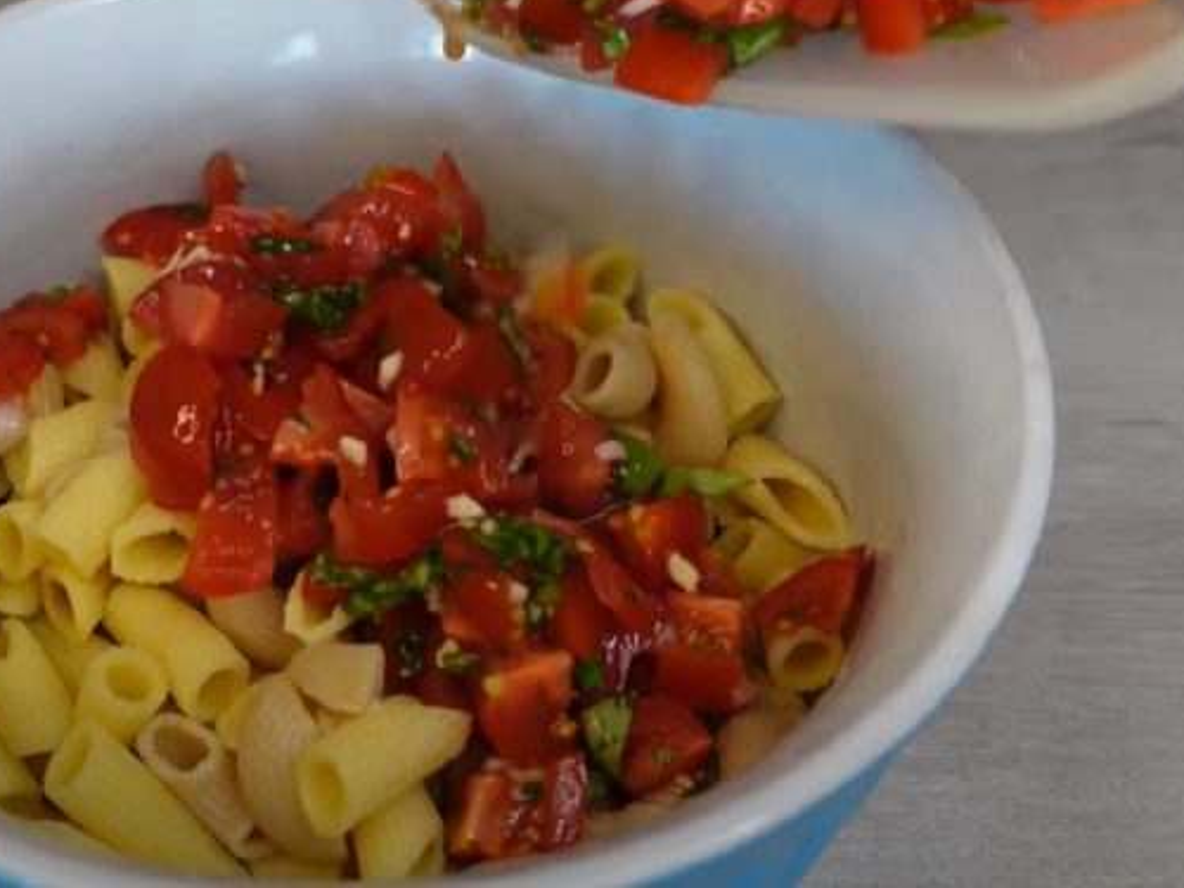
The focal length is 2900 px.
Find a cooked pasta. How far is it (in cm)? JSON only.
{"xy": [129, 803], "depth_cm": 49.4}
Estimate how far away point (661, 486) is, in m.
0.54
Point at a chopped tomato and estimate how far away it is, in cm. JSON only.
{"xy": [211, 311], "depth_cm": 53.8}
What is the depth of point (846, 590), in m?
0.51
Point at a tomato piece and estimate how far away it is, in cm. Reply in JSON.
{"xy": [176, 425], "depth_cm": 53.2}
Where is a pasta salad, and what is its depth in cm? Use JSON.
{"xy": [349, 543], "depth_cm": 51.9}
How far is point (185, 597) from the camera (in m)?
0.54
